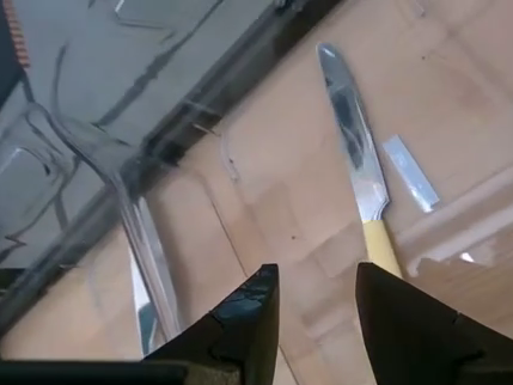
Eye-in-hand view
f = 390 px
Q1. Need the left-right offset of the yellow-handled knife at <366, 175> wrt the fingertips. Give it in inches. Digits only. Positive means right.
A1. +1.3

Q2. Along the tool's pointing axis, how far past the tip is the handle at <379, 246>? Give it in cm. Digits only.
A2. 8.1

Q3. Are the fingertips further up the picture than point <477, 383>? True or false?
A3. true

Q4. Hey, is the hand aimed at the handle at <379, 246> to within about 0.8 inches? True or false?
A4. false

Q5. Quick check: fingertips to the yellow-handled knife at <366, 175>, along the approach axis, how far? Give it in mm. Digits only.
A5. 101

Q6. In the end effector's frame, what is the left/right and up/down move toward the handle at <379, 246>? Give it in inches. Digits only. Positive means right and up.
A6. (+1.5, -0.9)

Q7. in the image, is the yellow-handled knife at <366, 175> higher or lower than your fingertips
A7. higher

